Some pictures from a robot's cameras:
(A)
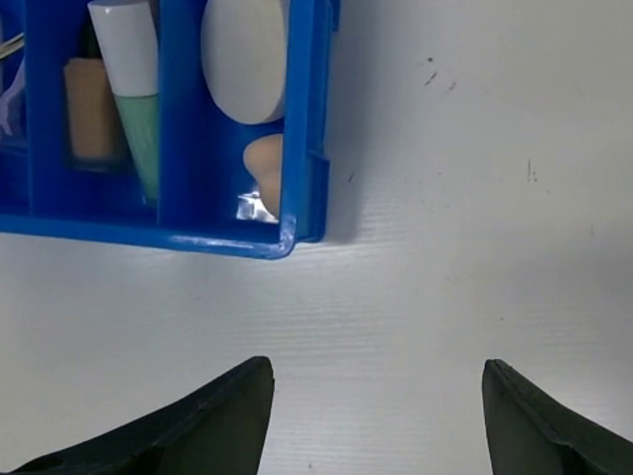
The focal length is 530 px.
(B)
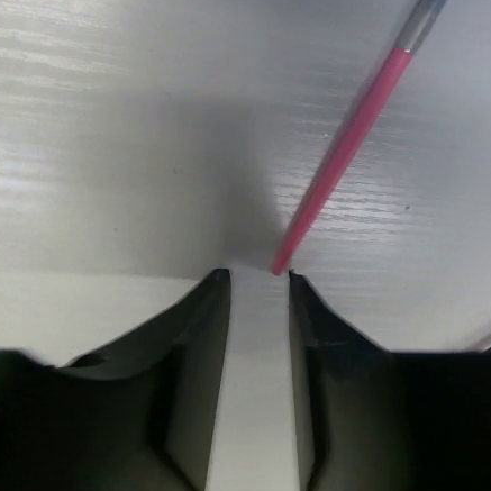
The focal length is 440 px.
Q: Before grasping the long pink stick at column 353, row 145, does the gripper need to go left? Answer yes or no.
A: No
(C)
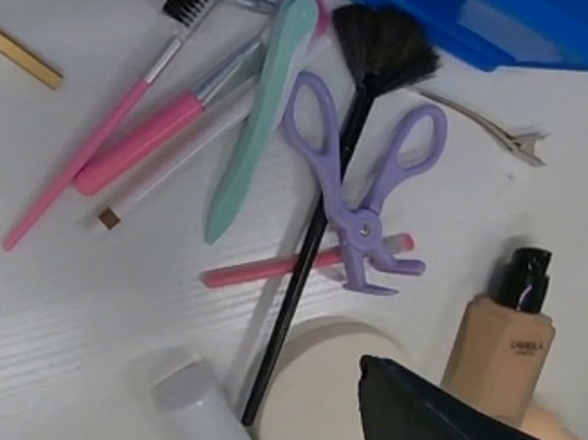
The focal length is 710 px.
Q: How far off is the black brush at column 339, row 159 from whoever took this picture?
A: 304mm or so.
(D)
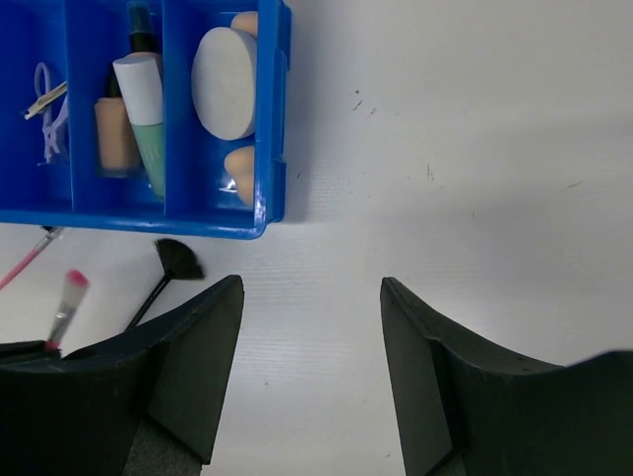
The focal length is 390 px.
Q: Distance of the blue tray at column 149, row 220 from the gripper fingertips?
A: About 195mm.
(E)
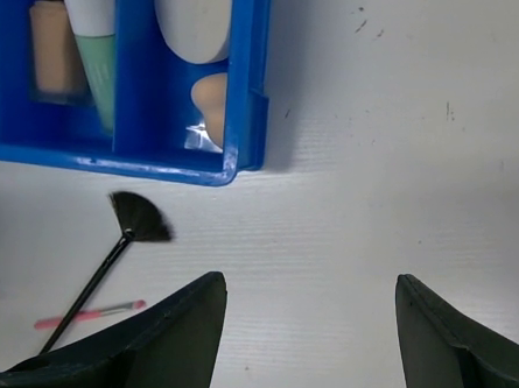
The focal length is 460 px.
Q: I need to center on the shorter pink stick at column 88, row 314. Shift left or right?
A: Left!
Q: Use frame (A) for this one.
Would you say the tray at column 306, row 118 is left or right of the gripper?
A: Should be left.
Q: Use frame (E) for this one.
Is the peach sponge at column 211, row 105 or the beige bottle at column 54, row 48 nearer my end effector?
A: The peach sponge is the closer one.
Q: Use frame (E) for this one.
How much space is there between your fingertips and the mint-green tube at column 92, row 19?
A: It's 239mm.
